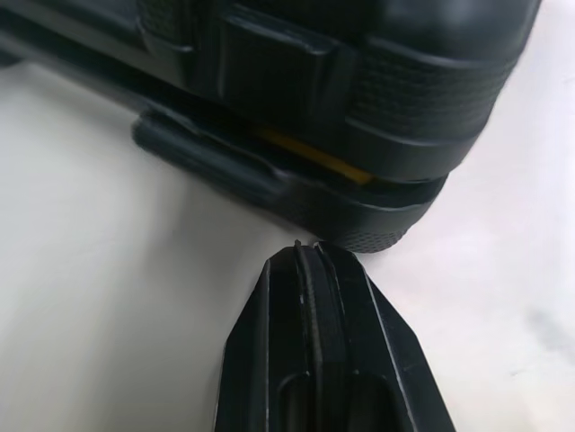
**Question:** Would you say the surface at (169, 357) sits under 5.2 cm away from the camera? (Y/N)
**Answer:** N

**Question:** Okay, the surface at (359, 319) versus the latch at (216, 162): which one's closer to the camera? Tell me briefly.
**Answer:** The surface at (359, 319) is in front.

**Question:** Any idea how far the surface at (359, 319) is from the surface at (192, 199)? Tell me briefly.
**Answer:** About 5.6 cm apart.

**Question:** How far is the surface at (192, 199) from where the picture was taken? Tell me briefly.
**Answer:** Somewhere near 9.6 cm.

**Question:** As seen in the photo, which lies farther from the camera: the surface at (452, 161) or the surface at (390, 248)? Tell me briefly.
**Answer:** Farther: the surface at (390, 248)

